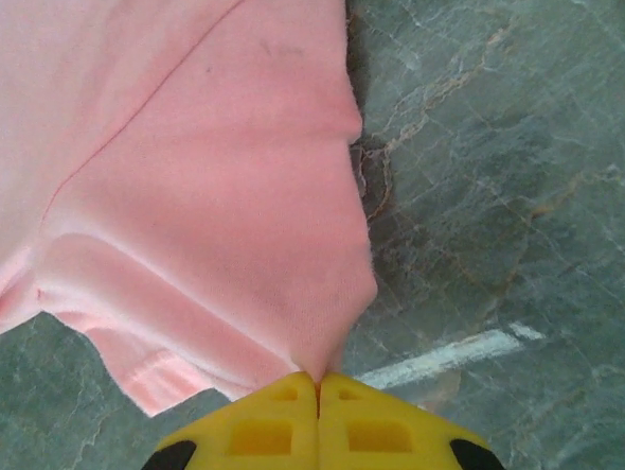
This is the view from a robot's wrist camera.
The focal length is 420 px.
Q: Given the surface at (x=318, y=441) and the surface at (x=591, y=289), return the one closer to the camera.
A: Should be the surface at (x=318, y=441).
Q: Can you tell me which is farther away, the surface at (x=307, y=177) or the surface at (x=134, y=367)?
A: The surface at (x=134, y=367).
Q: How far is the surface at (x=606, y=257) from where the picture was taken? No need to be exact.
A: About 114 mm from the camera.
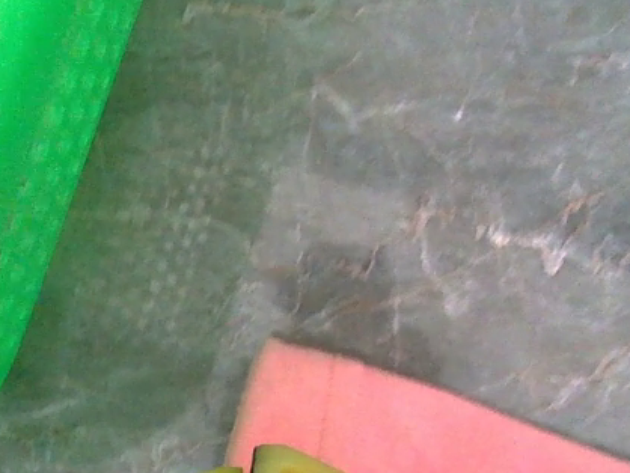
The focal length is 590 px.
Q: How far is the surface at (x=413, y=387) from where the picture was taken? No need to be exact.
A: About 144 mm from the camera.
